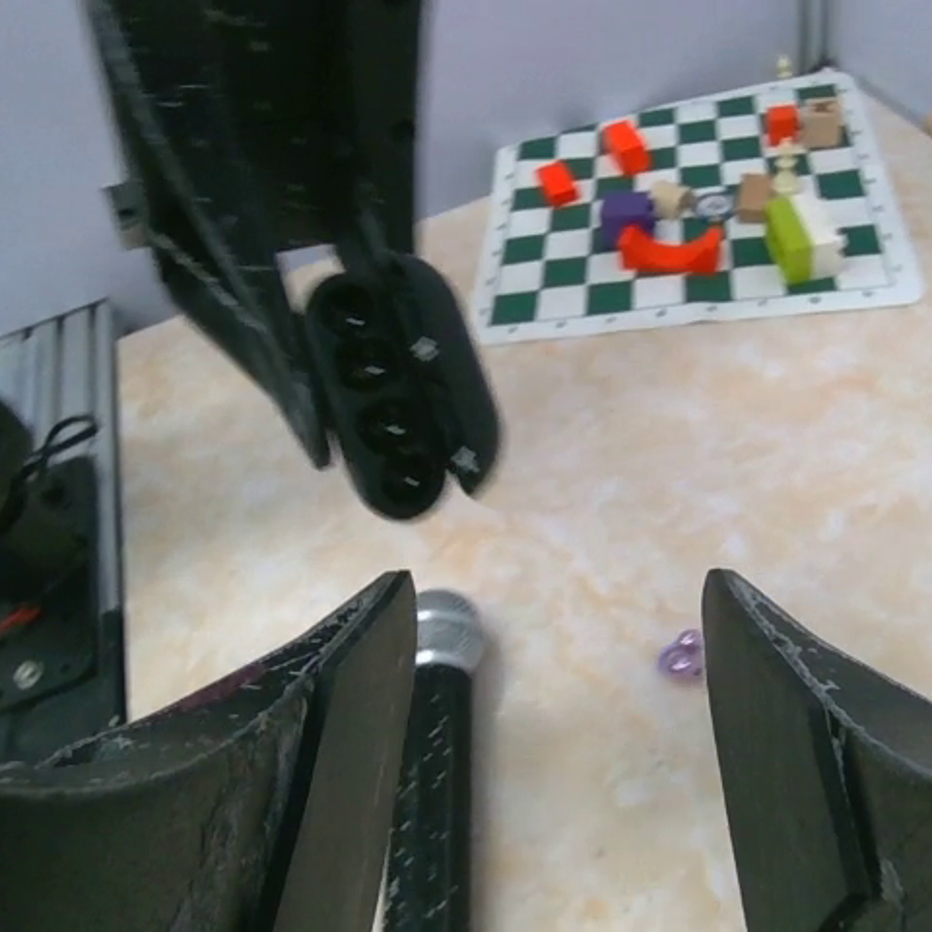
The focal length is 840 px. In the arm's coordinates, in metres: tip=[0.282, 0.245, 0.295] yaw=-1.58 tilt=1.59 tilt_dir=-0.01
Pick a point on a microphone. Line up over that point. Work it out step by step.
Microphone: at (445, 643)
Spot straight below the gripper: below the image
Offset right in the image: about -0.098 m
Offset up in the image: about 0.133 m
Image right, in the arm's axes = (cos(yaw), sin(yaw)) = (cos(-1.58), sin(-1.58)) = (-0.009, -1.000)
Image up, in the arm's axes = (-sin(yaw), cos(yaw)) = (1.000, -0.009)
Move = offset right * image right + offset up * image up = -0.098 * (-0.009, -1.000) + 0.133 * (1.000, -0.009) = (0.134, 0.097) m
New position = tip + move = (0.282, 0.245) + (0.134, 0.097) = (0.416, 0.342) m
Distance to move = sqrt(0.134^2 + 0.097^2) = 0.165 m
Lined up already (within 0.02 m)? 0.165 >= 0.02, so no
